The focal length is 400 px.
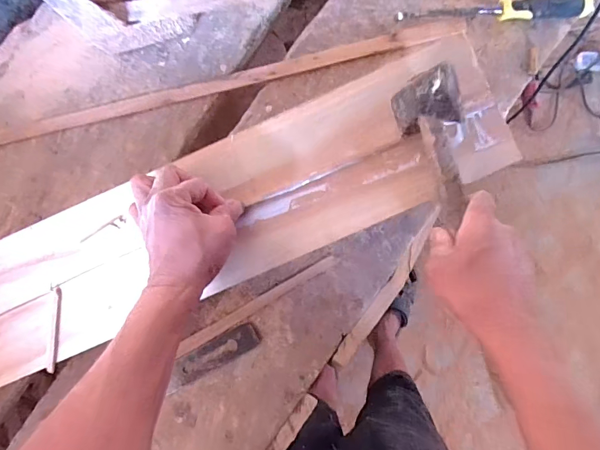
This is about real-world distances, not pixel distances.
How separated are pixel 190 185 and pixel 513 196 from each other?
1.168m

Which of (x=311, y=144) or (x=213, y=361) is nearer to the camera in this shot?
(x=311, y=144)

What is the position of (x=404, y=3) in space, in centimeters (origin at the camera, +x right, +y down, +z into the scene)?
(15.1, -31.8, 57.6)

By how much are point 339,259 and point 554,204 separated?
0.999m

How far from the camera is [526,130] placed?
1228 millimetres

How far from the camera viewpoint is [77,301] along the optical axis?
1.502 ft

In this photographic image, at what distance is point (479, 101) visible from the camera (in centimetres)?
41.8

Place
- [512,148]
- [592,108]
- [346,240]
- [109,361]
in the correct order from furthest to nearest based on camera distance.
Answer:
[592,108] → [346,240] → [512,148] → [109,361]

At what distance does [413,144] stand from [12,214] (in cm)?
59.6

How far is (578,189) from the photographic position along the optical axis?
1.236m

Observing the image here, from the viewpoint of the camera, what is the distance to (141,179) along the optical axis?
1.316 ft

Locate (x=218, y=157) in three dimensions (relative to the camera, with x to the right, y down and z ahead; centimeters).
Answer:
(-8.8, -7.3, 43.3)

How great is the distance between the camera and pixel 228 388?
0.576 meters

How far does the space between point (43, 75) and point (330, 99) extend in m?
0.472

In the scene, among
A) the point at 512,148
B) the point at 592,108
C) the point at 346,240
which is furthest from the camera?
the point at 592,108

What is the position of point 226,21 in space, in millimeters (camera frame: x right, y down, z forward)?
(-109, -301, 592)

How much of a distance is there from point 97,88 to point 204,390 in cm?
47.9

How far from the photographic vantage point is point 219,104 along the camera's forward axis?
0.600 metres

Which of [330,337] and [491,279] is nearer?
[491,279]

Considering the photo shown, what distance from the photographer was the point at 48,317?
452mm

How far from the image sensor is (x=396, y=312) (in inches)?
46.56

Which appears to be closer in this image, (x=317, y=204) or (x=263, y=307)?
(x=317, y=204)

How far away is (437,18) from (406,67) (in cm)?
19.8
